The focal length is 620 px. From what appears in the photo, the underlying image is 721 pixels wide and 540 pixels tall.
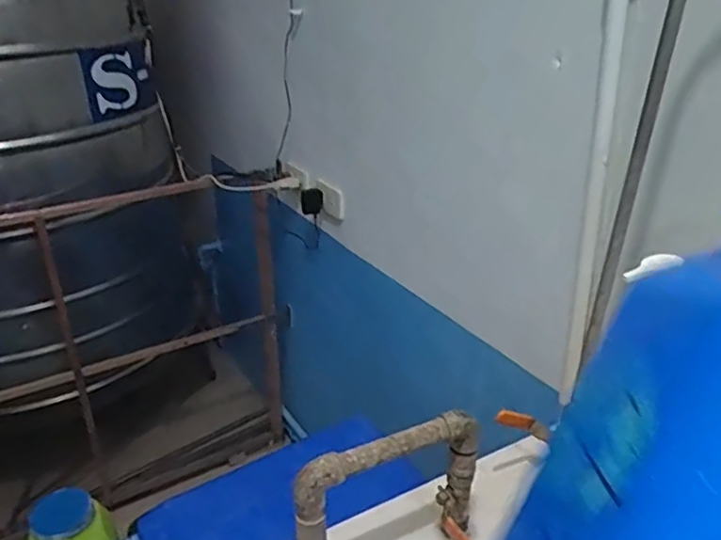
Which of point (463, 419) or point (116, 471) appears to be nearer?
point (463, 419)

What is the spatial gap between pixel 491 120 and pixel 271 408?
1.27 metres

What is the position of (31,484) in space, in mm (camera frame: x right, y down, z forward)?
(-897, 584, 1693)

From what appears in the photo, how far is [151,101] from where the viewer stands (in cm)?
159.7

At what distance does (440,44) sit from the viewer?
3.466 feet

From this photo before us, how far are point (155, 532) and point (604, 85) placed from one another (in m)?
0.79

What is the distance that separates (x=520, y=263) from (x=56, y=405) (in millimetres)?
1172

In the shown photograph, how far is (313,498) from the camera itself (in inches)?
21.11

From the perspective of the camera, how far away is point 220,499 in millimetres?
850

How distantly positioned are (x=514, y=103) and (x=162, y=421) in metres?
1.49

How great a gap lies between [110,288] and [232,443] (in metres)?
0.63

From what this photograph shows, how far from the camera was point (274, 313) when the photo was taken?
185.7cm

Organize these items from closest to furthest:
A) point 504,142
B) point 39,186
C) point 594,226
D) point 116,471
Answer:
point 594,226 → point 504,142 → point 39,186 → point 116,471

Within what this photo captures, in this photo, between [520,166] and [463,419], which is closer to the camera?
[463,419]

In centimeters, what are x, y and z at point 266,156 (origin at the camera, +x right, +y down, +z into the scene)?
(-35.5, -43.0, 235.5)

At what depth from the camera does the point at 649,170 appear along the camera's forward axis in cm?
66.4

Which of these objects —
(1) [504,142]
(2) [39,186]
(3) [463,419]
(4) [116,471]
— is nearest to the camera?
(3) [463,419]

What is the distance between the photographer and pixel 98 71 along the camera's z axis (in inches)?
53.45

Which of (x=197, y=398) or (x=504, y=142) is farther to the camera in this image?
(x=197, y=398)

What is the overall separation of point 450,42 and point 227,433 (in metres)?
1.35

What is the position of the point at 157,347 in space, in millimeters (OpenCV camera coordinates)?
(-524, 201, 1604)

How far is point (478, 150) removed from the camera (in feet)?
3.48

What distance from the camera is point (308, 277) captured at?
170.2cm
